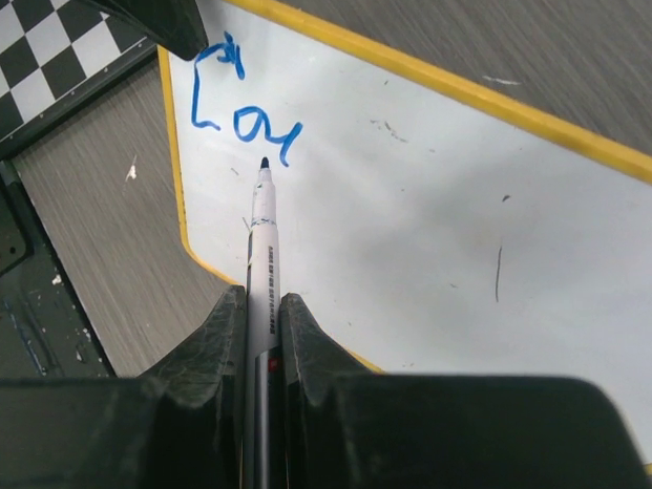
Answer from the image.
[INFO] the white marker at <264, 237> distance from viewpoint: 5.7 inches
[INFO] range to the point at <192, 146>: 9.5 inches
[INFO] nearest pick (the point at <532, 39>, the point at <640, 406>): the point at <640, 406>
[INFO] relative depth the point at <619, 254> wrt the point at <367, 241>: -2.4 inches
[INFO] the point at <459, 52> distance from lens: 13.3 inches
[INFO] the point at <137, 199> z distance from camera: 14.5 inches
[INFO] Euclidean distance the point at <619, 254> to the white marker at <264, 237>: 4.8 inches
